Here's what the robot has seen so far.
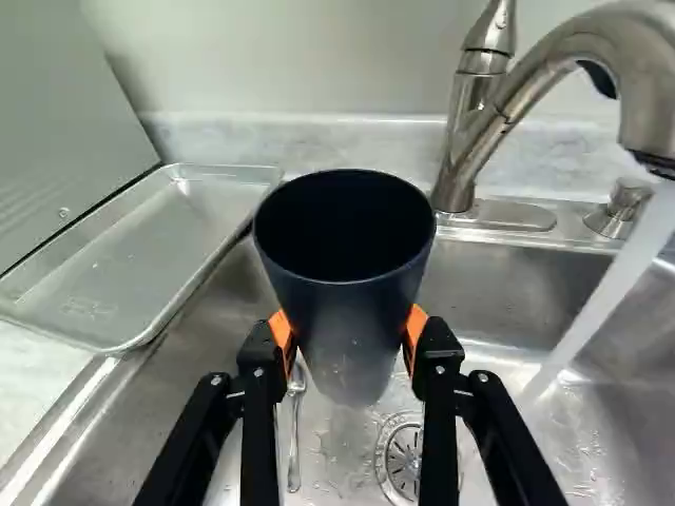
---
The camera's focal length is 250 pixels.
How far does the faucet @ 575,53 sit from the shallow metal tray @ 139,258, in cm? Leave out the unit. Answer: 40
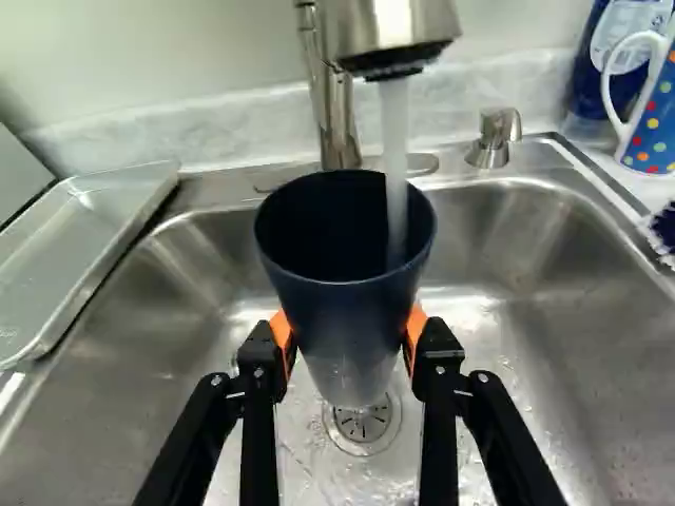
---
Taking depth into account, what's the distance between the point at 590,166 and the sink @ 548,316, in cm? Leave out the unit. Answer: 18
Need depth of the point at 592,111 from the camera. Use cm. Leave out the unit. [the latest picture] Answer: 29
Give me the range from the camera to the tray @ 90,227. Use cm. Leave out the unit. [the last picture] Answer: 31
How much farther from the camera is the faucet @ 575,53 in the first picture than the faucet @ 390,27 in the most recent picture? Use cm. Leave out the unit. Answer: 4
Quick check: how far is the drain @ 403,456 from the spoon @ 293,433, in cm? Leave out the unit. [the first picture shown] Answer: 15
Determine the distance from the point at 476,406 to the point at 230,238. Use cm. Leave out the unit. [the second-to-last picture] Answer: 27
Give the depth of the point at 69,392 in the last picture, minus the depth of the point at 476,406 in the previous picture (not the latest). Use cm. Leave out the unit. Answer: 10
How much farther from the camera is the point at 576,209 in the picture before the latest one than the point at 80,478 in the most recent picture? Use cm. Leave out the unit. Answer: 10
